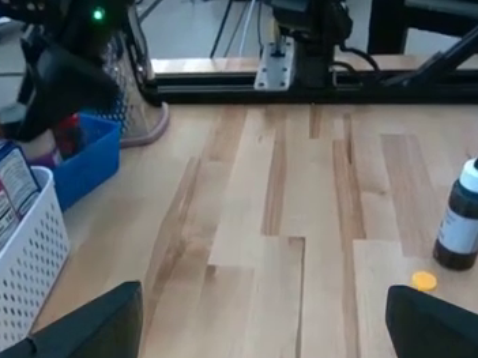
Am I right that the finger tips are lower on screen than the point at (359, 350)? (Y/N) N
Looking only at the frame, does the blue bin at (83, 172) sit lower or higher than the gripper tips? Higher
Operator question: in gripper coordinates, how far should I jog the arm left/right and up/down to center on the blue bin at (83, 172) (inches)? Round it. Left by 7 inches, down by 2 inches
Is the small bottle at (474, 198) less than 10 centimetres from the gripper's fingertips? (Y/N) N
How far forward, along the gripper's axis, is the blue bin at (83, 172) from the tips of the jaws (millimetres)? 379 millimetres
